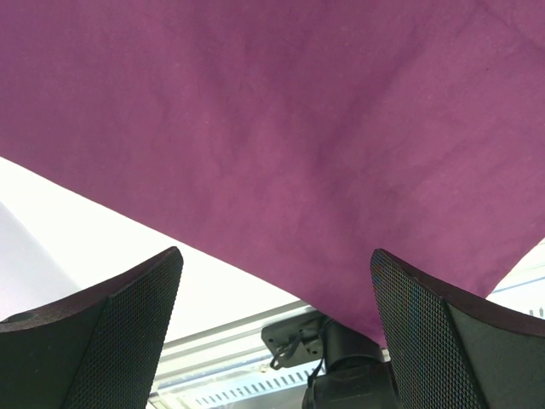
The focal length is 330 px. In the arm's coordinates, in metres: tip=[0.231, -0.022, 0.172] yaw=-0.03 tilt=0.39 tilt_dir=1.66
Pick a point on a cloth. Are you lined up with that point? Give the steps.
Cloth: pixel (292, 136)
Going straight down, the gripper lands at: (287, 144)
Gap right in the image ~ 0.005 m
Gap up in the image ~ 0.007 m
Image right, in the arm's axes = (cos(yaw), sin(yaw)) = (cos(-0.03), sin(-0.03)) = (1.000, -0.030)
Image up, in the arm's axes = (-sin(yaw), cos(yaw)) = (0.030, 1.000)
Move = gap right * image right + gap up * image up = 0.005 * (1.000, -0.030) + 0.007 * (0.030, 1.000) = (0.005, 0.007) m
New position = tip + move = (0.231, -0.022) + (0.005, 0.007) = (0.236, -0.015) m
Length of the move = sqrt(0.005**2 + 0.007**2) = 0.009 m
Lined up (within 0.02 m)? 0.009 < 0.02, so yes
